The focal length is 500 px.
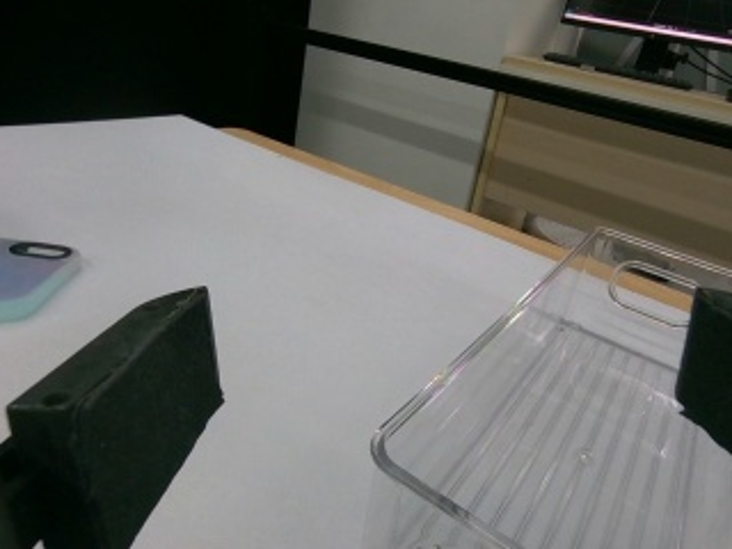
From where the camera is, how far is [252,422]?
227 mm

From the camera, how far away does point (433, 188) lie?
65.40 inches

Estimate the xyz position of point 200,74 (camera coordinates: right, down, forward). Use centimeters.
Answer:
(-48.2, -58.6, 148.5)

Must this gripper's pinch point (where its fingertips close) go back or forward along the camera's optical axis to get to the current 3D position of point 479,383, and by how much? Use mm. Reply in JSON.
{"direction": "forward", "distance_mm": 83}

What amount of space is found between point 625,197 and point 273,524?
1.407m

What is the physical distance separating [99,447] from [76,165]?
0.491 m

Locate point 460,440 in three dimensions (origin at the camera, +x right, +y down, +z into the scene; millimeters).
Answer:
(41, 72, 213)

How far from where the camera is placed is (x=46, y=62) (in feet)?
3.752

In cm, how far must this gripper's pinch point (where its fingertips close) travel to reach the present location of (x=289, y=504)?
12.4

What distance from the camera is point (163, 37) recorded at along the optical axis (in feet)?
4.487

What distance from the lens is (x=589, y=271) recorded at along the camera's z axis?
31.9 cm

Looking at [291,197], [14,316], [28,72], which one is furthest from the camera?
[28,72]

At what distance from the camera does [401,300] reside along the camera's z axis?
0.341 metres

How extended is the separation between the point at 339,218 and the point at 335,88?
1.457 meters

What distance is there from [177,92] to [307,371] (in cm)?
141.4

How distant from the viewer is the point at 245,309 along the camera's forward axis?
305mm

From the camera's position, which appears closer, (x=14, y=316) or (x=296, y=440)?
(x=296, y=440)

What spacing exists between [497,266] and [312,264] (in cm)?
15.5

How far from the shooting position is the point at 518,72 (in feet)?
4.470

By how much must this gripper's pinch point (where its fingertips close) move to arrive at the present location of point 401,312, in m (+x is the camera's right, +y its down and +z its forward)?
(0.007, 0.019, 0.216)

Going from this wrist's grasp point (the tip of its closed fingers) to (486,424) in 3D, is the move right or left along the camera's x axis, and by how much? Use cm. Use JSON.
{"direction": "right", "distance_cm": 4.2}

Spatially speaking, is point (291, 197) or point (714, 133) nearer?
point (291, 197)

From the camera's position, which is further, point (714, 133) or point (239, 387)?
point (714, 133)

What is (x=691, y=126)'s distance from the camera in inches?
36.19

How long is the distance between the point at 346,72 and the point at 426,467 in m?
1.727

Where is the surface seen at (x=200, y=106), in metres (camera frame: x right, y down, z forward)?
(-0.494, -0.505, 1.524)

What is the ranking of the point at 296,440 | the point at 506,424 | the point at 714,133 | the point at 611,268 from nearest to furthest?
1. the point at 296,440
2. the point at 506,424
3. the point at 611,268
4. the point at 714,133
